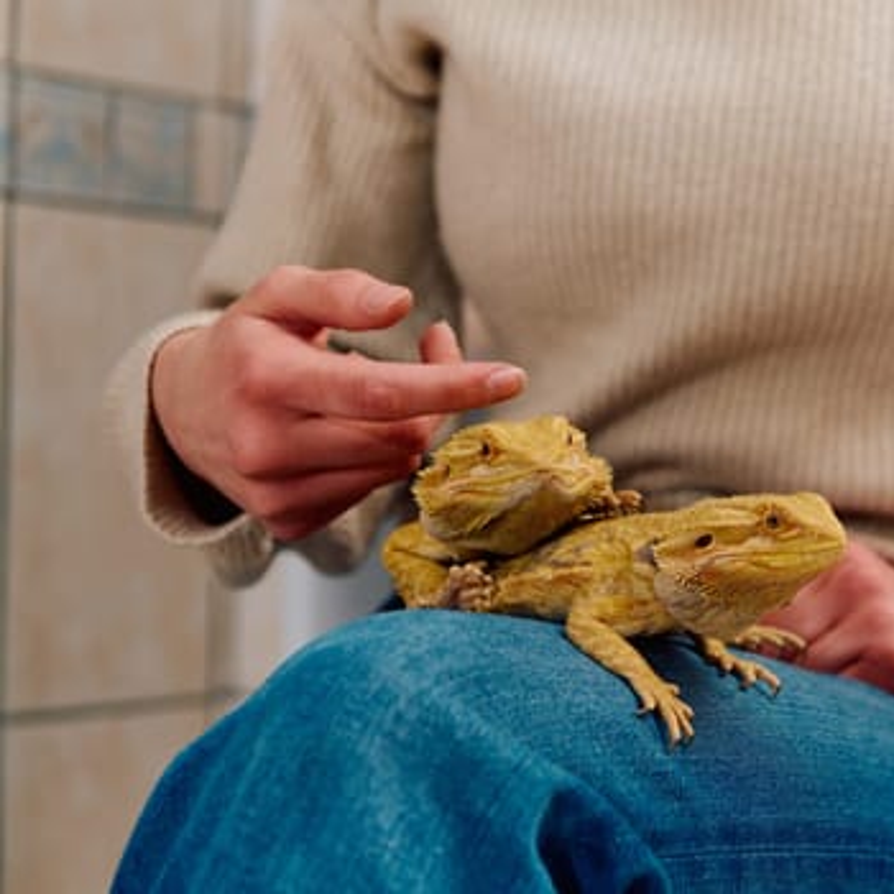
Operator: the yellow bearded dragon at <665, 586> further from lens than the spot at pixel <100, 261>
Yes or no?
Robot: No
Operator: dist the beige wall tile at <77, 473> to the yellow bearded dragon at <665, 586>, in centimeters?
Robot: Looks like 92 centimeters.
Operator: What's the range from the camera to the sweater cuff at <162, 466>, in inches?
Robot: Looks like 43 inches.
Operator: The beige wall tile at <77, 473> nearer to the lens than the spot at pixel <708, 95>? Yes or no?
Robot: No
